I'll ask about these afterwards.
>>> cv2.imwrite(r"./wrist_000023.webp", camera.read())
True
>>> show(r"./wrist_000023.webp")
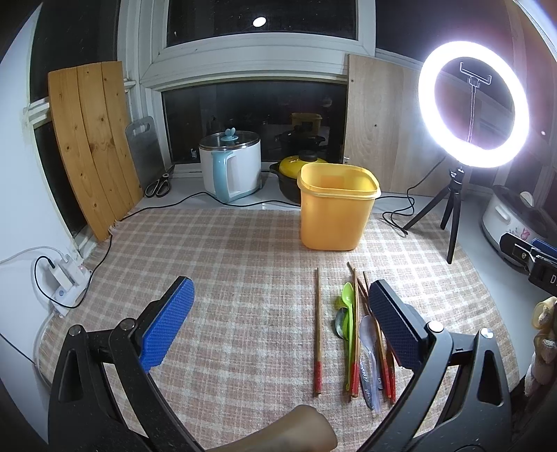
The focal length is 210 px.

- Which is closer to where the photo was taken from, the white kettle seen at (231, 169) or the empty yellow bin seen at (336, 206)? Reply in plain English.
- Of the two, the white kettle seen at (231, 169) and the empty yellow bin seen at (336, 206), the one nearest the camera is the empty yellow bin.
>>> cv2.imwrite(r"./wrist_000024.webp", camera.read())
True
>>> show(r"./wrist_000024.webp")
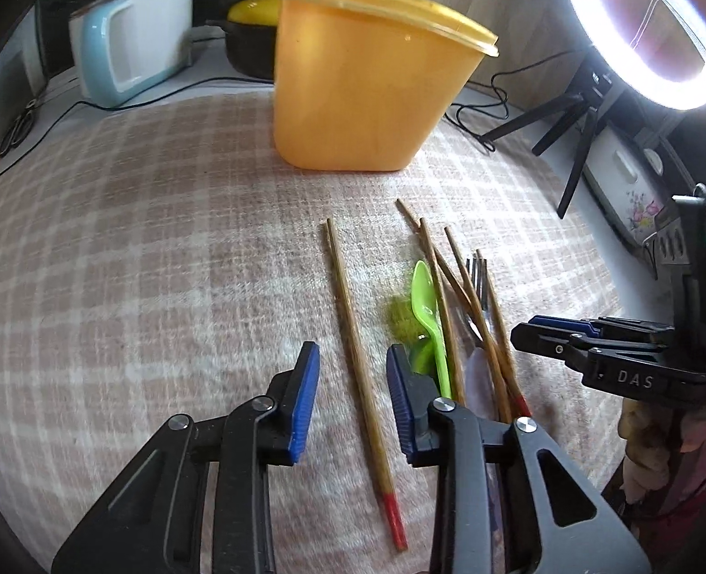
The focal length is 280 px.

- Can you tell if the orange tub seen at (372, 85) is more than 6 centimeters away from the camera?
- Yes.
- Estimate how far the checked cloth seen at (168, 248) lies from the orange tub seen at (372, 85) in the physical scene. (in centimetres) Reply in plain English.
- The orange tub seen at (372, 85) and the checked cloth seen at (168, 248) are 16.1 centimeters apart.
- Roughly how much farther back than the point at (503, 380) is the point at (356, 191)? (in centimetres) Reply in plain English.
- Relative to the camera, the point at (356, 191) is deeper than the point at (503, 380) by 4.4 centimeters.
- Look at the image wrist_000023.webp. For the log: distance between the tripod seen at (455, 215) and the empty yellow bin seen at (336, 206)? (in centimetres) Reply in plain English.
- Straight-line distance, the tripod seen at (455, 215) to the empty yellow bin seen at (336, 206): 29.2 centimeters.
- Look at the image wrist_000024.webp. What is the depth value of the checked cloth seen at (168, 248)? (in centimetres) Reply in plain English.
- The photo places the checked cloth seen at (168, 248) at a depth of 15.0 centimeters.
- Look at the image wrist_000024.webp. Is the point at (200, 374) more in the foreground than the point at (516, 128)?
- Yes.
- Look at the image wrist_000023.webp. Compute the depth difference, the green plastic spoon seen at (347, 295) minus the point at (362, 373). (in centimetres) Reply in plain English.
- Subtracting the depth of the point at (362, 373) from that of the green plastic spoon seen at (347, 295) gives 9.6 centimeters.
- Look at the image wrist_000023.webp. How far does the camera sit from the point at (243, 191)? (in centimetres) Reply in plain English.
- The point at (243, 191) sits 56.2 centimeters from the camera.
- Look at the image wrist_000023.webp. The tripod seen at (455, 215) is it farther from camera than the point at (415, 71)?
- No.
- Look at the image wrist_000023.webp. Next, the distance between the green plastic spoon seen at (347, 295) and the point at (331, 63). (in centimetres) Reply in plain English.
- The direct distance between the green plastic spoon seen at (347, 295) and the point at (331, 63) works out to 58.0 centimeters.
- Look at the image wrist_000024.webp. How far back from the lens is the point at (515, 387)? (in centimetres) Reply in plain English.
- The range from the camera to the point at (515, 387) is 16.2 centimeters.
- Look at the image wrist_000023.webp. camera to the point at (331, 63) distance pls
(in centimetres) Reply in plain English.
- The photo places the point at (331, 63) at a depth of 46.9 centimeters.
